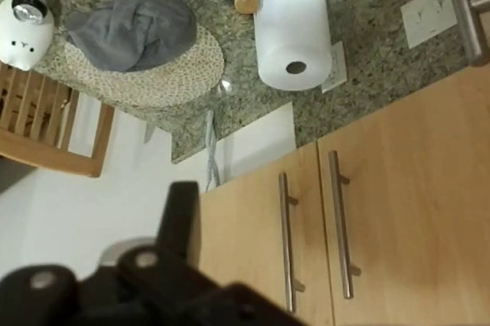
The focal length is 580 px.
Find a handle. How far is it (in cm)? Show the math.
Pixel: (348, 271)
Opposite edges: (337, 152), (353, 297)
Size in the image = sqrt((353 - 337)^2 + (297 - 152)^2) = 146 px
Real size ≈ 19.8 cm
Distance from the camera = focal length * real size / size in the image = 580 * 19.8 / 146 = 78.7 cm
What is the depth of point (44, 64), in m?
1.386
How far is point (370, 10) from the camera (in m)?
1.297
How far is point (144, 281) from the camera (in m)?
0.107
